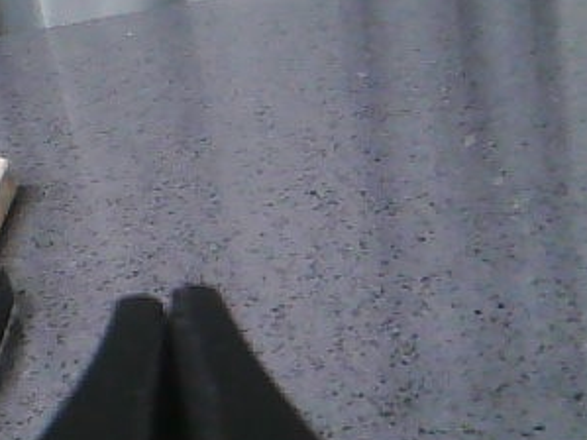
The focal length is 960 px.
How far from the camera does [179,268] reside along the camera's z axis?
1.168 feet

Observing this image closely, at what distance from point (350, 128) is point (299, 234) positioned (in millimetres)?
103

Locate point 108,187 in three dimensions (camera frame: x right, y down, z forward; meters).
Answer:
(-0.083, -0.014, 0.431)

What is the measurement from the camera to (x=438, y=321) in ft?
0.997

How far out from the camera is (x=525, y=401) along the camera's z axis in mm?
267

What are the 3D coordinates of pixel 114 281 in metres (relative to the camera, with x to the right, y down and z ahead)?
(-0.065, 0.023, 0.353)

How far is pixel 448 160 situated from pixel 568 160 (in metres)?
0.045

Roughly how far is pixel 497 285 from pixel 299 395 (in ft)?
0.254

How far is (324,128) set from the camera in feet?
1.498

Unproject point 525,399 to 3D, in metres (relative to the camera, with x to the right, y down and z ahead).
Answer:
(0.059, 0.045, 0.268)

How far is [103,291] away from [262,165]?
4.28 inches

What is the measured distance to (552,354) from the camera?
283 millimetres

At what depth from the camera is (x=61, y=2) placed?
2.345 ft

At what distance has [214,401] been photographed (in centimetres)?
8.9

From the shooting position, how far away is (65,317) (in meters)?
0.337

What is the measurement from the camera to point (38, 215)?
416mm
